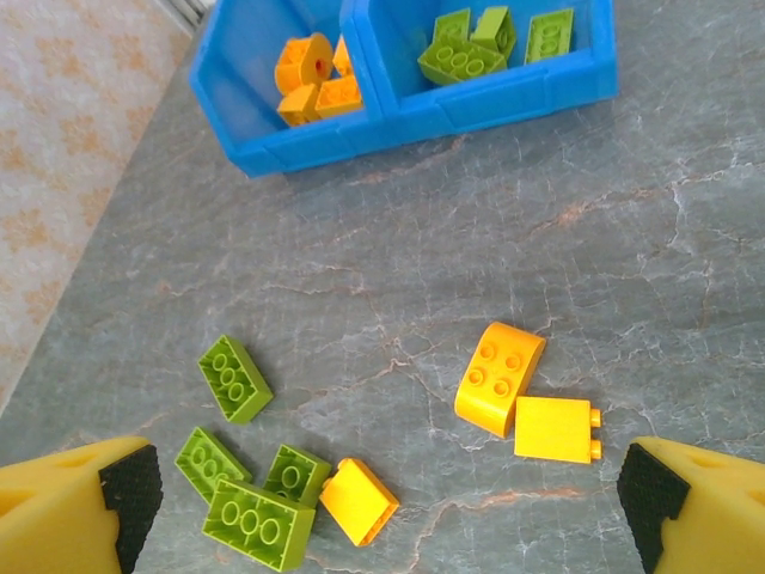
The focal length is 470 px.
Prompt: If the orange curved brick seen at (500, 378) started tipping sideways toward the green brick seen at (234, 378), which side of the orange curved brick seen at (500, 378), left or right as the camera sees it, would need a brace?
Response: left

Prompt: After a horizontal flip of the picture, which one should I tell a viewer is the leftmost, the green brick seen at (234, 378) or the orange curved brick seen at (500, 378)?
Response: the orange curved brick

